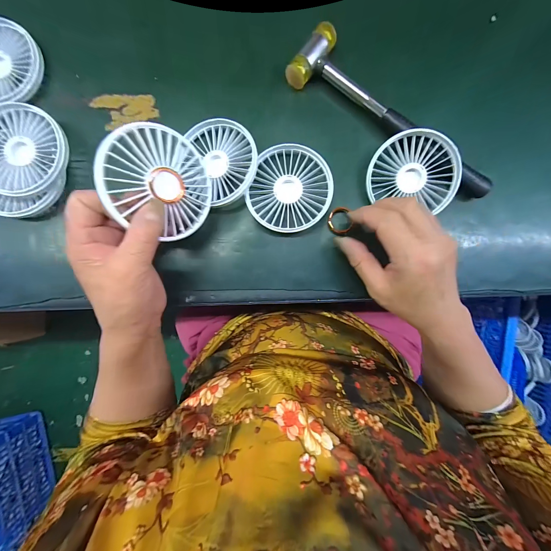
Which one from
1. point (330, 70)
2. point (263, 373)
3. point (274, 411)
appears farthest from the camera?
point (330, 70)

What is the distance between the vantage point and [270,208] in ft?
0.835

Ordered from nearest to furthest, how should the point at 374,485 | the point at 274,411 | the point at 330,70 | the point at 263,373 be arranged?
the point at 374,485
the point at 274,411
the point at 263,373
the point at 330,70

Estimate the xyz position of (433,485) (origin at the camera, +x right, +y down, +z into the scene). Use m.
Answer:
(0.106, 0.141, 0.164)

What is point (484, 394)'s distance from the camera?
25.4cm

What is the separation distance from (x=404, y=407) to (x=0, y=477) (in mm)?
1229

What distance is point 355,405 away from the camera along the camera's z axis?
0.210 meters

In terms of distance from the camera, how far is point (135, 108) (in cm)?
26.3

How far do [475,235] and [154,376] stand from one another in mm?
373

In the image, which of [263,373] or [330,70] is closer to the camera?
[263,373]

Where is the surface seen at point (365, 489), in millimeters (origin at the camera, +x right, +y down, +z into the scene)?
(58, 138, 156)

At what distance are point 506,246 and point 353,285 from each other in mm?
172

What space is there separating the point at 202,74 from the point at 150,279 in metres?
0.235

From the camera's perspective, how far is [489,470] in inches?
7.26

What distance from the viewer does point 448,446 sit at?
0.648 ft

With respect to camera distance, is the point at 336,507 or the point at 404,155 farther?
the point at 404,155

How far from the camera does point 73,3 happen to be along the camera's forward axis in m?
0.275

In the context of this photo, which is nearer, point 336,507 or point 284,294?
point 336,507

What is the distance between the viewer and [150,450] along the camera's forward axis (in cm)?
19.3

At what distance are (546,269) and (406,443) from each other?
0.821ft

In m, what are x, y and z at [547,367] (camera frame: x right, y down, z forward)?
(0.979, 0.332, 0.875)

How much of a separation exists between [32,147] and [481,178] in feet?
1.493

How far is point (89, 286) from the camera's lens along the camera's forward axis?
7.22 inches
